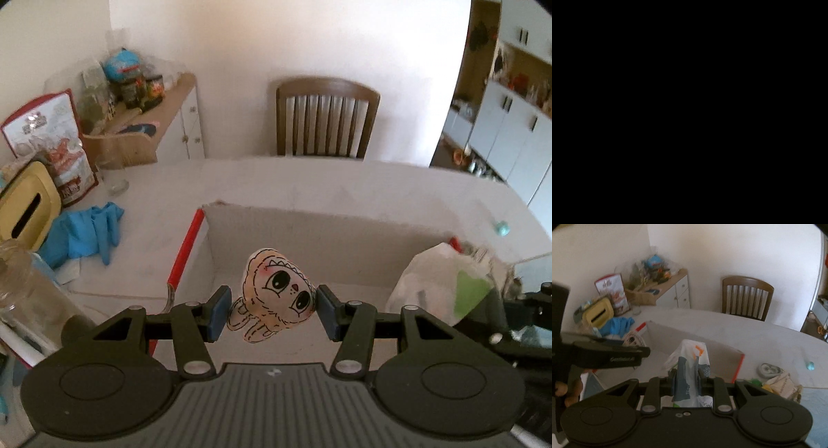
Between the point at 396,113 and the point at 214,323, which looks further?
the point at 396,113

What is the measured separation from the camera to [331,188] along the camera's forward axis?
0.421 meters

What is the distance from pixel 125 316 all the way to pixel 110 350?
2.3 centimetres

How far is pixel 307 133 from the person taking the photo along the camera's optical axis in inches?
39.64

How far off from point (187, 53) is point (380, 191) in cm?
85.7

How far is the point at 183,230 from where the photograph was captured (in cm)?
34.7

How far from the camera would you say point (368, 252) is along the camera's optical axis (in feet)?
0.829

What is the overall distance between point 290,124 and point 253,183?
65.8 cm

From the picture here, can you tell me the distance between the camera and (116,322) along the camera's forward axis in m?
0.076

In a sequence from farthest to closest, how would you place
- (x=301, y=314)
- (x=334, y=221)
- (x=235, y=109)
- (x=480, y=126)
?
(x=480, y=126) → (x=235, y=109) → (x=334, y=221) → (x=301, y=314)

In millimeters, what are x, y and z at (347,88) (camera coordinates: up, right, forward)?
(544, 282, 855)

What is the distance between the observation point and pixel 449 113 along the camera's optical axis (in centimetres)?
209.4

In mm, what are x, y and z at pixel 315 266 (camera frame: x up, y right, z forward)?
(-41, 47, 276)

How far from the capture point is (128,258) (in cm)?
31.0

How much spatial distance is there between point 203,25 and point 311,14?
1.263 feet

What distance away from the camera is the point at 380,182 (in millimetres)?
439

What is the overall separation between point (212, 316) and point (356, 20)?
1048 millimetres

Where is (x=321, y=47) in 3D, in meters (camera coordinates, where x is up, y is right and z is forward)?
(0.679, 0.178, 0.771)

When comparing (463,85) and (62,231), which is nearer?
(62,231)

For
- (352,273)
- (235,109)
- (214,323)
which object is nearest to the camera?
(214,323)

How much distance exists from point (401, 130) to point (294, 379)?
4.269ft

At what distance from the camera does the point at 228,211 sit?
237mm

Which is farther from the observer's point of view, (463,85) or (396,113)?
(463,85)
